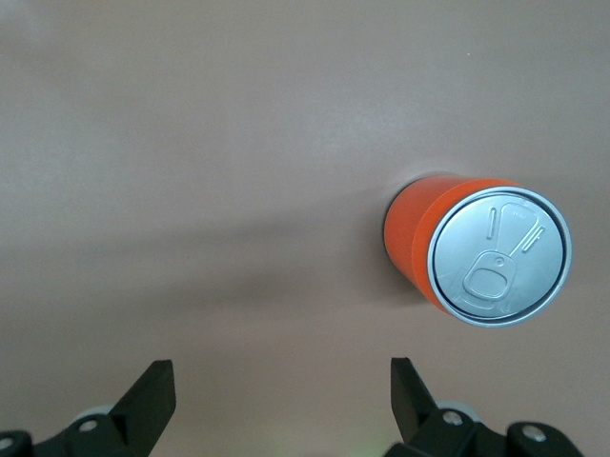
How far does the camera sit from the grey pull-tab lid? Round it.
41 cm.
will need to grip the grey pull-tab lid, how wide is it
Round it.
16 cm.
